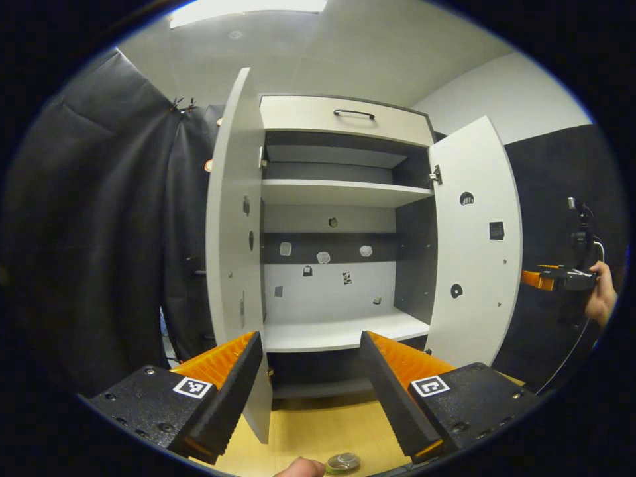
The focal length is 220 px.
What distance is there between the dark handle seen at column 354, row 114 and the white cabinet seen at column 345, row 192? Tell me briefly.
I'd say 25 centimetres.
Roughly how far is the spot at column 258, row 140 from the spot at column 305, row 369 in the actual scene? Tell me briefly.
I get 75 centimetres.
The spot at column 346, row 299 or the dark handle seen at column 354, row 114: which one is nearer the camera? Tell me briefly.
The dark handle seen at column 354, row 114 is closer to the camera.
